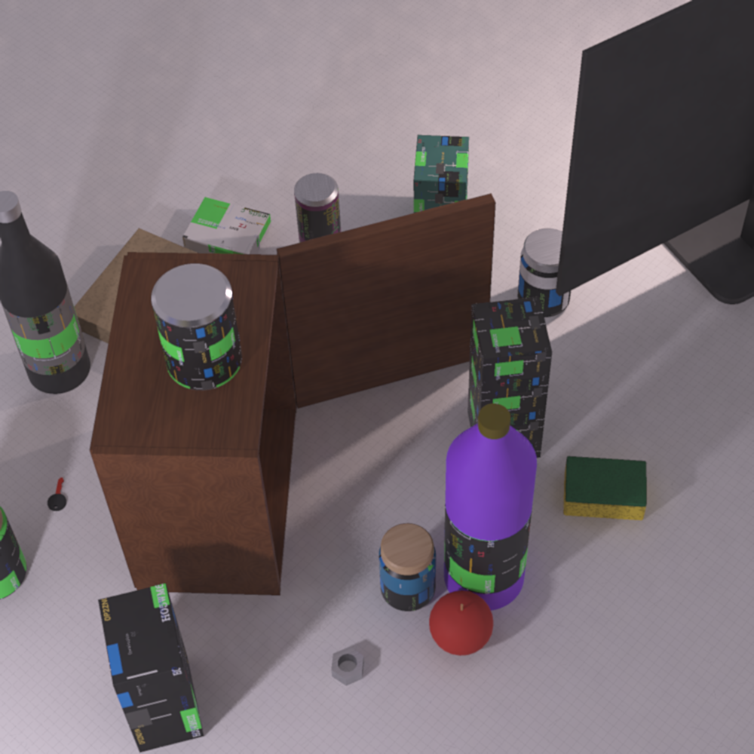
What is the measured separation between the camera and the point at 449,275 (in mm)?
1711

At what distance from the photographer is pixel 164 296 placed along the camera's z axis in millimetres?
1433

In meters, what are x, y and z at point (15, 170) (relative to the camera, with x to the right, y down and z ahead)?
(-0.478, -0.273, 2.059)

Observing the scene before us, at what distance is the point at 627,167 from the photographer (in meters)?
1.693

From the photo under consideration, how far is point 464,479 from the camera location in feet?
4.869

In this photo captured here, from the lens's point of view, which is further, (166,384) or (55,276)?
(55,276)

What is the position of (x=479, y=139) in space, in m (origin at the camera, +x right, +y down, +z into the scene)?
(0.137, -0.315, 2.070)

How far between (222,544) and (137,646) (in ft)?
0.543

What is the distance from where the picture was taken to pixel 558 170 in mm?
2035

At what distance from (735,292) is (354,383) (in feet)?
1.587

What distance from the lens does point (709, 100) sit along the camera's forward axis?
168.6 cm

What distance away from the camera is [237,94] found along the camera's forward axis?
2130mm

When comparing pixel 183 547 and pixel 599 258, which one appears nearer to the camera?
pixel 183 547

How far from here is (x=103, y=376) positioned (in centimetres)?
151.8

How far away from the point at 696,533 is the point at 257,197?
2.349 feet

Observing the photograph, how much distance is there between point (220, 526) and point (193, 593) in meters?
0.155

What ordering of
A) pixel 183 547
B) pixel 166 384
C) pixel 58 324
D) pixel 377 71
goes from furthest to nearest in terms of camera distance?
pixel 377 71
pixel 58 324
pixel 183 547
pixel 166 384

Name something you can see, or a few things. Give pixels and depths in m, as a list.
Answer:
- jar (542, 271): 1.823 m
- can (197, 326): 1.419 m
